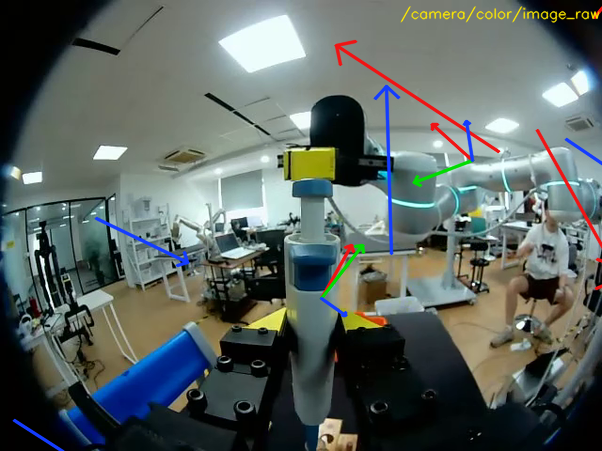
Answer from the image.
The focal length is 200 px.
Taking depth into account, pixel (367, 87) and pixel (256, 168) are 4.0 metres apart.
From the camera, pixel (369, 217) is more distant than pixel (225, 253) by 2.9 metres.
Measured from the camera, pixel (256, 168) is 5.2 metres away.
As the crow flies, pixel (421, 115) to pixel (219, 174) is 5.3 metres.
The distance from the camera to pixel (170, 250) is 4.0 metres.
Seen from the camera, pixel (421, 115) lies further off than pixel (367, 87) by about 0.6 metres.
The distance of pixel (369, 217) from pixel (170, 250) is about 5.1 metres.
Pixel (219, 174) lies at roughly 5.2 metres from the camera.
